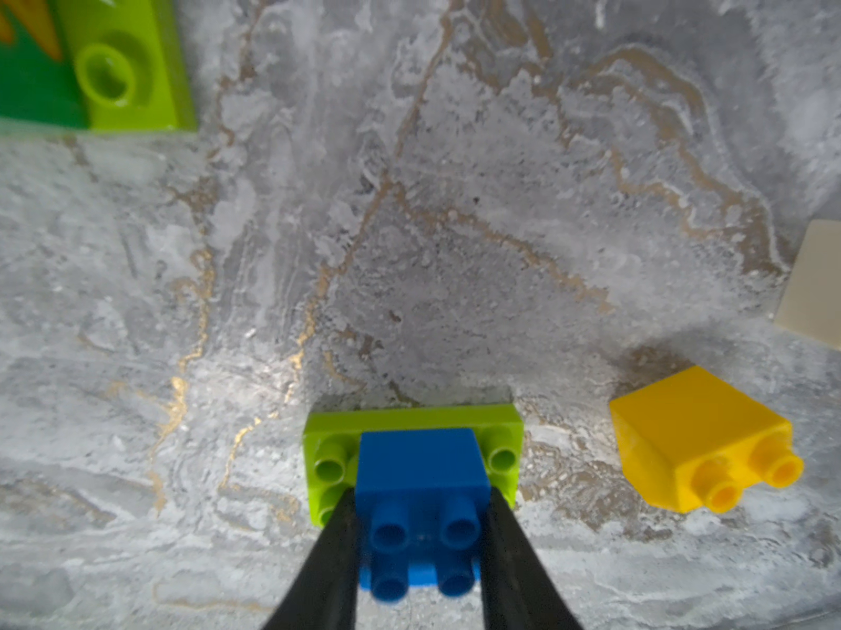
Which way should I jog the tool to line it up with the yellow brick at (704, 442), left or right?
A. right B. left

A. right

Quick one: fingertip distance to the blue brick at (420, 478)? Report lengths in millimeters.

19 millimeters

